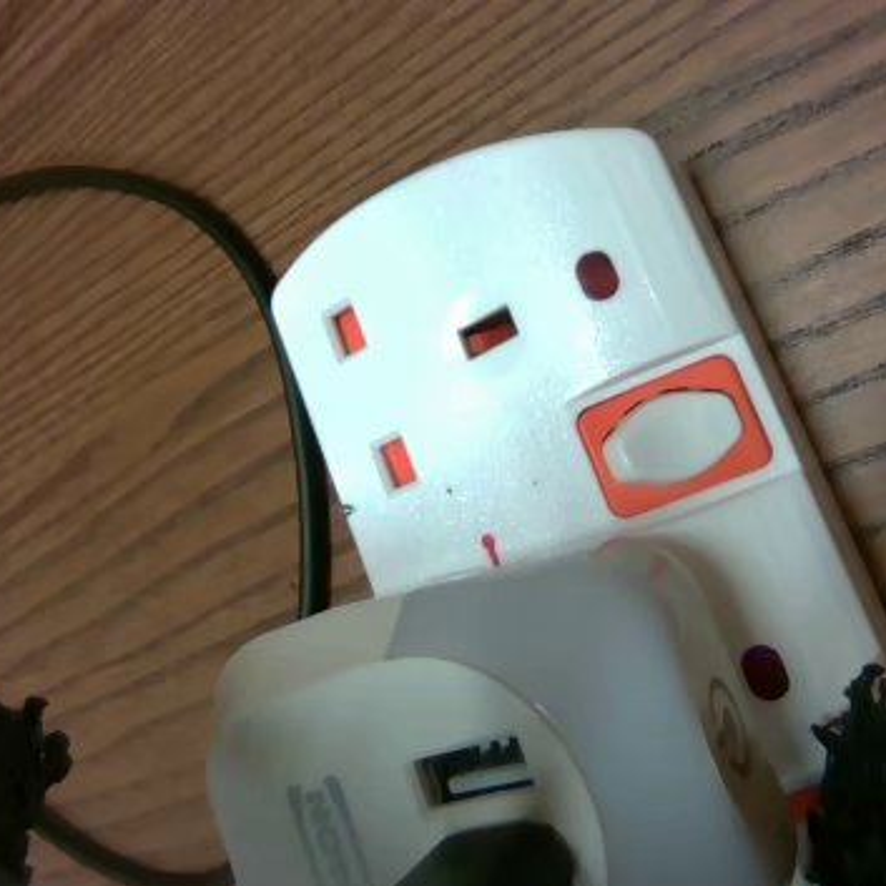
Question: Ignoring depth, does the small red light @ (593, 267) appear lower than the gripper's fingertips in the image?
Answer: No.

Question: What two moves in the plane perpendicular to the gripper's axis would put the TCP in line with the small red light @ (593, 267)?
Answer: 21 mm to the right and 48 mm up should do it.

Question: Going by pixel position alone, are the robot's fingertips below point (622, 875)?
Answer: No.

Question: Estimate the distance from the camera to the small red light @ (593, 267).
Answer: Estimated at 109 mm.

